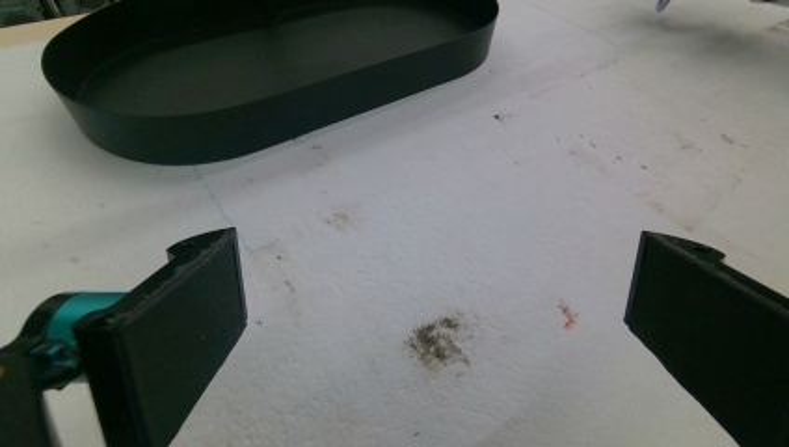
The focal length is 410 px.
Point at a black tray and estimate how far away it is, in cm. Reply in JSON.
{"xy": [192, 81], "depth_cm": 26.9}
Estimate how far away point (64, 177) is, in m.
0.207
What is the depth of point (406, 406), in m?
0.141
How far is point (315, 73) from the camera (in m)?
0.284
